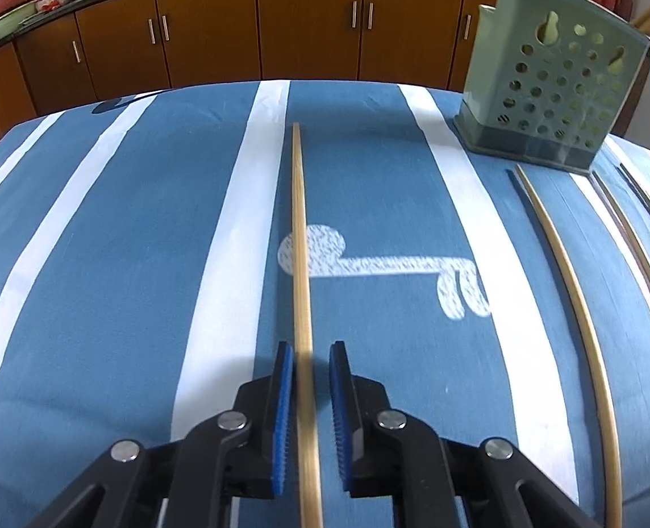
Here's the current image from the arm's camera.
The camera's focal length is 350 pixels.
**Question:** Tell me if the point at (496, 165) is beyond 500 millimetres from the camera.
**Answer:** nope

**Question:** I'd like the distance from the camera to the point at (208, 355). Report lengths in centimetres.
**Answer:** about 12.8 centimetres

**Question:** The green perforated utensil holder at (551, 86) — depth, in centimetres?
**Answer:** about 18.3 centimetres

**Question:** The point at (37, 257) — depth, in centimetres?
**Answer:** about 15.5 centimetres

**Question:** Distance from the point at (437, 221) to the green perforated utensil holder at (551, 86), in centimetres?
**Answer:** about 14.1 centimetres

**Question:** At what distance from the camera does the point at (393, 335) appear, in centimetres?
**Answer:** about 13.7 centimetres

